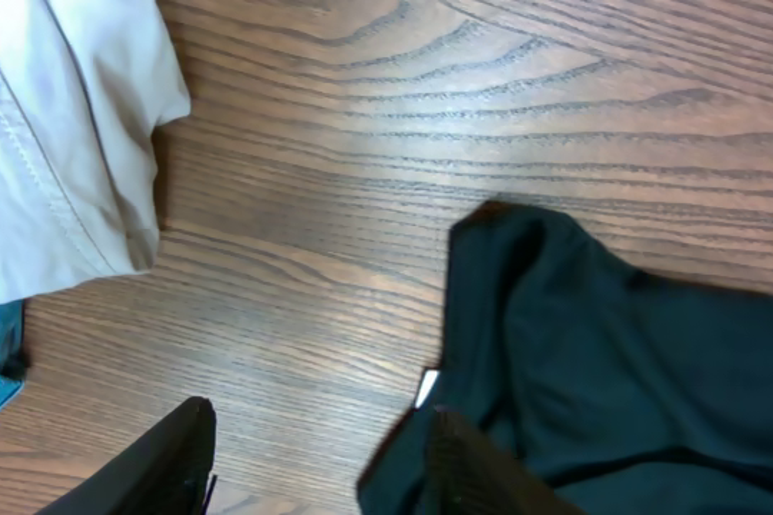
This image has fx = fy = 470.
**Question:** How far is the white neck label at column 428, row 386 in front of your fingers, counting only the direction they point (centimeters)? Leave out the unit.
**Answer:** 13.0

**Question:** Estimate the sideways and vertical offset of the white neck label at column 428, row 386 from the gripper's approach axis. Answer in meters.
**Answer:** 0.059 right / 0.106 down

